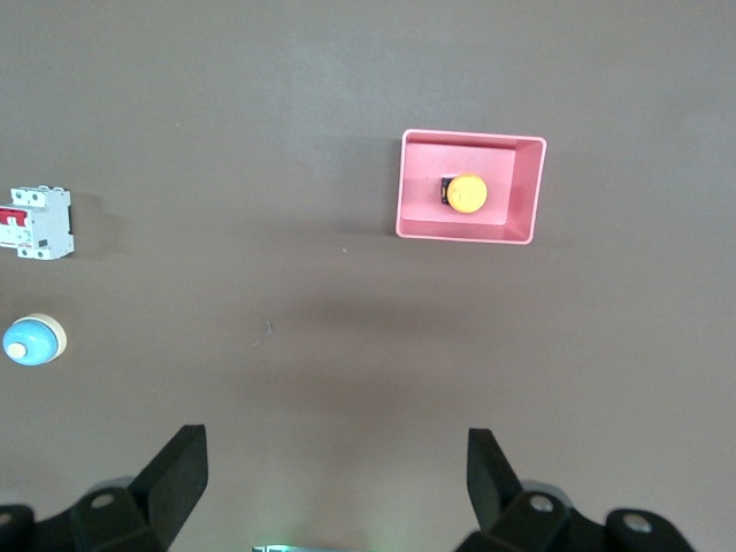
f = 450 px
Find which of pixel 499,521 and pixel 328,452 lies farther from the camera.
pixel 328,452
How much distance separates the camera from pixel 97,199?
around 20.6 inches
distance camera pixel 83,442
around 24.1 inches
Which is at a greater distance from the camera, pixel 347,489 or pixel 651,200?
pixel 347,489
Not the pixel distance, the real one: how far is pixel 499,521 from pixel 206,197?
around 19.7 inches
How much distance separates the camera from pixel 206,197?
around 20.6 inches
